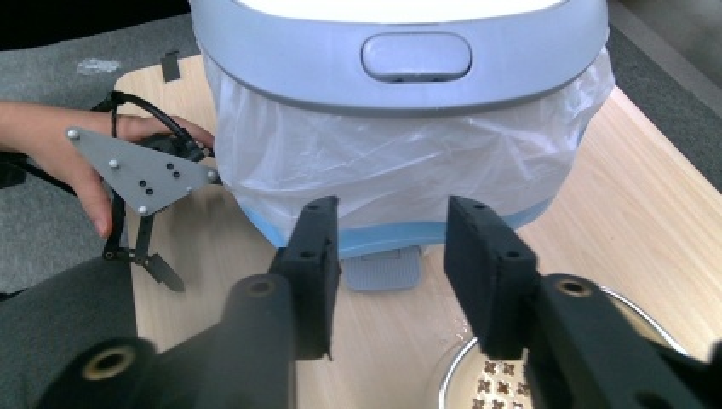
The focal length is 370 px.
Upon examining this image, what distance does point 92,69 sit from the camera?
134.6 centimetres

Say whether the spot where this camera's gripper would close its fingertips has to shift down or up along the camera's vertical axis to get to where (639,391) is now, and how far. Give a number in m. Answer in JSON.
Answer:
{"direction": "down", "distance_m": 0.018}

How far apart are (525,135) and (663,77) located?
166.9 centimetres

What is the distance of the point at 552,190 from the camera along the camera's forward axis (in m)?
0.180

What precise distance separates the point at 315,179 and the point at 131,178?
0.169 meters

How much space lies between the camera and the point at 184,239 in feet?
1.217

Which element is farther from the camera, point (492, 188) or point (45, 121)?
point (45, 121)

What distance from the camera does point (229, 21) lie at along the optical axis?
0.148 m

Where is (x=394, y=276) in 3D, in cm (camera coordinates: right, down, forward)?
(3.0, 6.4, 32.4)

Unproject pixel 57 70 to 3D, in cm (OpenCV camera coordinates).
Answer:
(-110.9, -48.6, 134.3)

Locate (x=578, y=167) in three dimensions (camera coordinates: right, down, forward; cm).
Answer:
(24.4, -4.0, 41.3)

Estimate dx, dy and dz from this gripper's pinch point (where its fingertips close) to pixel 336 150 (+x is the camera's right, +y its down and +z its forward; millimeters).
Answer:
(-19, -28, 38)

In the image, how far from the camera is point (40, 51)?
1383 millimetres

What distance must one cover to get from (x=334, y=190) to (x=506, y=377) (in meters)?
0.159

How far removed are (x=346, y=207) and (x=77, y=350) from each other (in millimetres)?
388

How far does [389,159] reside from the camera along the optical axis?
154 millimetres

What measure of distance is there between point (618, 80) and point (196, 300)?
62.96 inches

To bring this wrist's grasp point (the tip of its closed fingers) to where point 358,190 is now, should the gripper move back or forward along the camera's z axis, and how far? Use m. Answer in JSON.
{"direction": "forward", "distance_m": 0.053}

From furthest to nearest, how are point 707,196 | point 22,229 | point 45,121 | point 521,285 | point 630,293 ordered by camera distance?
point 22,229, point 707,196, point 630,293, point 45,121, point 521,285

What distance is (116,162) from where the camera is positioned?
0.809 ft

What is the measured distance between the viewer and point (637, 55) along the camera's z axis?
4.655ft

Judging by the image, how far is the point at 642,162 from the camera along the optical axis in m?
0.417

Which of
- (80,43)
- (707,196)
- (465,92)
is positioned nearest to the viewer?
(465,92)

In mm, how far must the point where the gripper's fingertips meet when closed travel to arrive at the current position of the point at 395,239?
94

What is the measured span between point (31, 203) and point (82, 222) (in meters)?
0.185

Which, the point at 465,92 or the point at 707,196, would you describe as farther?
the point at 707,196

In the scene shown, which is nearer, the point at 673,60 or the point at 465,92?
the point at 465,92
